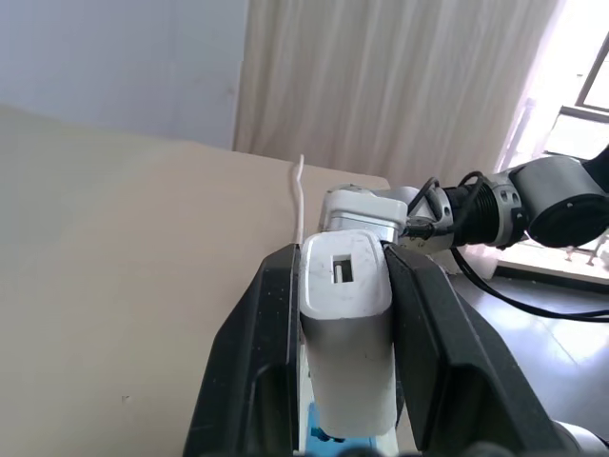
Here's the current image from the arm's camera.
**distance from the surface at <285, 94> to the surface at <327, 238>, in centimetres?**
134.9 cm

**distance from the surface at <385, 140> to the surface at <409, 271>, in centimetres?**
138.6 cm

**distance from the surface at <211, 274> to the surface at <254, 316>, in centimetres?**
28.7 cm

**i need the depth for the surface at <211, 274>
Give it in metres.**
0.344 m

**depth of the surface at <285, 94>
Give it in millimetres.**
1355 mm

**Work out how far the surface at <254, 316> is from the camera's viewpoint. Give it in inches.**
2.7 in

